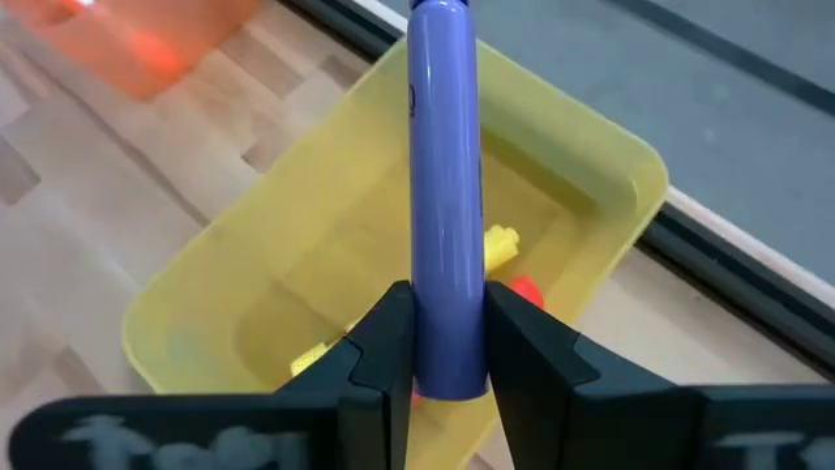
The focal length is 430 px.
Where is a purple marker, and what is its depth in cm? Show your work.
Position in the image: (442, 196)
Opposite edges: (411, 201), (481, 200)
Size in the image = sqrt((481 - 411)^2 + (201 - 200)^2) = 70 px
Real size: about 1.6 cm
Distance from the camera = focal length * real size / size in the image = 430 * 1.6 / 70 = 9.8 cm
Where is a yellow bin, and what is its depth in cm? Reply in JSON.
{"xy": [594, 157], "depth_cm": 18.2}
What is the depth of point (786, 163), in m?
0.987
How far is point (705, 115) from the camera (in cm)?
104.5
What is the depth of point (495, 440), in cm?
19.0
